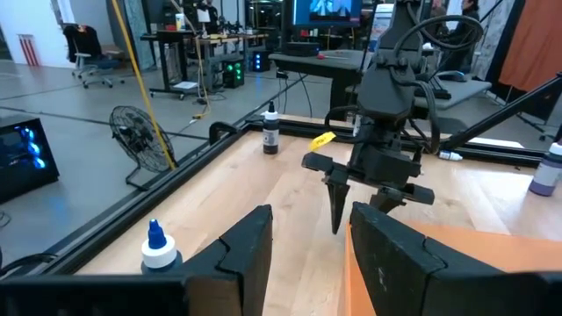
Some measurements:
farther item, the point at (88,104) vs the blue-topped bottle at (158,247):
the point at (88,104)
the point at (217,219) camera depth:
0.43 metres
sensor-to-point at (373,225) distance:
0.08 metres
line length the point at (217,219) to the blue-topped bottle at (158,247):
0.19 metres
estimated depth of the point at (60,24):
4.80 metres
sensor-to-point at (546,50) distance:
3.33 metres
